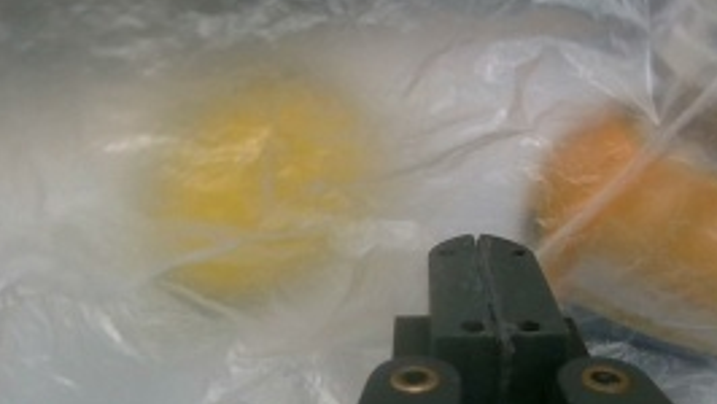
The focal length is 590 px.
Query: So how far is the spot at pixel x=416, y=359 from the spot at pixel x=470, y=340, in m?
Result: 0.009 metres.
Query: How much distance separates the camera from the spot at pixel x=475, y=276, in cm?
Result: 9.6 centimetres.
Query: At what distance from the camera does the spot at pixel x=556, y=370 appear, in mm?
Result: 77 millimetres.
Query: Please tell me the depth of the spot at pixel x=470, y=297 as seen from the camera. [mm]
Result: 89 millimetres.
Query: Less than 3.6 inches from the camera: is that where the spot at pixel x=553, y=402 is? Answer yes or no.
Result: Yes.
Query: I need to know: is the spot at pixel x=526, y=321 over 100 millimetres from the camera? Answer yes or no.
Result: No.
